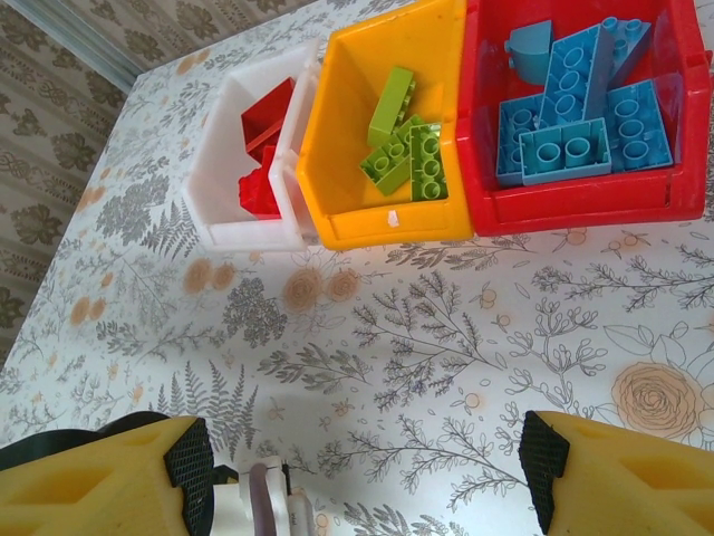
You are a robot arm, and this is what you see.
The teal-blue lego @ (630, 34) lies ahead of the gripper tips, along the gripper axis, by 25.4 centimetres.
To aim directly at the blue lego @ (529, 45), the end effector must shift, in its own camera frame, up.
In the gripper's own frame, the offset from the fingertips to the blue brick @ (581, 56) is 13.8 centimetres to the right, 7.7 centimetres up and 22.8 centimetres forward.
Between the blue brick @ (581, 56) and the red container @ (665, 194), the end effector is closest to the red container.
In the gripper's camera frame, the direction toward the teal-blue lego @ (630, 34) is up.
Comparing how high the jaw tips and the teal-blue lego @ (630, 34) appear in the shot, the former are lower.
